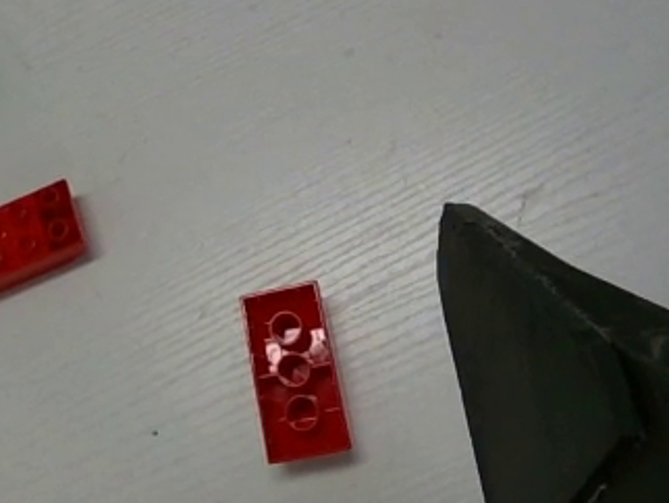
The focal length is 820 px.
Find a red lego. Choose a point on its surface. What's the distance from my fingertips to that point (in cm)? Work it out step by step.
Where the fingertips would meet: at (208, 222), depth ≈ 14.9 cm
Red lego: at (302, 408), depth ≈ 30.8 cm
Forward = object depth - fingertip depth = 30.8 - 14.9 = 15.9 cm
Right of the fingertips ≈ 3.0 cm
Down from the fingertips ≈ 8.8 cm
Total distance = √(forward² + right² + down²) = √(15.9² + 3.0² + 8.8²) = 18.4 cm
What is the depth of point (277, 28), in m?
0.393
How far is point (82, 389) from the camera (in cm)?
34.9
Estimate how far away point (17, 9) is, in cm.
43.0
